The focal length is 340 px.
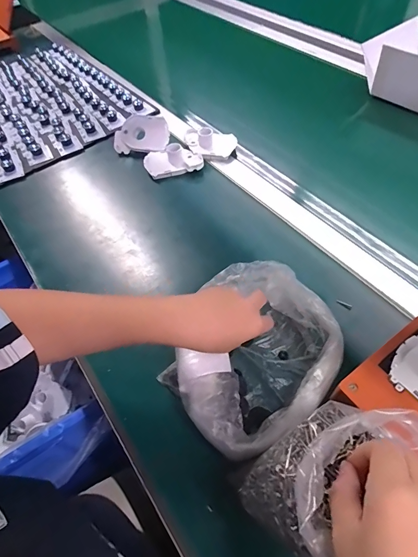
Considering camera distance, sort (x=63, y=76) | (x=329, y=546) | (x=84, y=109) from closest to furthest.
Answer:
(x=329, y=546)
(x=84, y=109)
(x=63, y=76)

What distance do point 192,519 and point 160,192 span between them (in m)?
0.46

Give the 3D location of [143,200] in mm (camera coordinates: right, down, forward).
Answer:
(-109, -129, 565)

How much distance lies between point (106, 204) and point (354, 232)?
394mm

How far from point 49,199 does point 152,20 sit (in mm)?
977

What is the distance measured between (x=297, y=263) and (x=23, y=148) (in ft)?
1.86

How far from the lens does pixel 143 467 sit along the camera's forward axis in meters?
0.34

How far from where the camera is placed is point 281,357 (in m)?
0.40

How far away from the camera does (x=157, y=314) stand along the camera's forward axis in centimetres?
31.6

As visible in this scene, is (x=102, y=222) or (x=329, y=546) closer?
(x=329, y=546)

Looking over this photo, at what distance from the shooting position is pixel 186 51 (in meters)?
1.21

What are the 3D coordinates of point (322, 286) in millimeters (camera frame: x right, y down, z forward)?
(151, 10, 452)

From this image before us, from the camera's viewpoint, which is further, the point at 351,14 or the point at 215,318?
the point at 351,14

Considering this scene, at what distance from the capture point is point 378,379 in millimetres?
307

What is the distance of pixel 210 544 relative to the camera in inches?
12.04

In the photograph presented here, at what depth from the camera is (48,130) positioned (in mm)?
688

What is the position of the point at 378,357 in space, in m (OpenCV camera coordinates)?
(0.157, 0.074, 0.317)

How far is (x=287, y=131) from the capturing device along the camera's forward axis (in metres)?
1.27

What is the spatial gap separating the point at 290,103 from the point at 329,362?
109.2cm

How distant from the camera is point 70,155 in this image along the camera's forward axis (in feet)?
2.15

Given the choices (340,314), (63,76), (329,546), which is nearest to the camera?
(329,546)

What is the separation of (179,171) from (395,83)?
0.46 m

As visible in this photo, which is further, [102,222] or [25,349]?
[102,222]
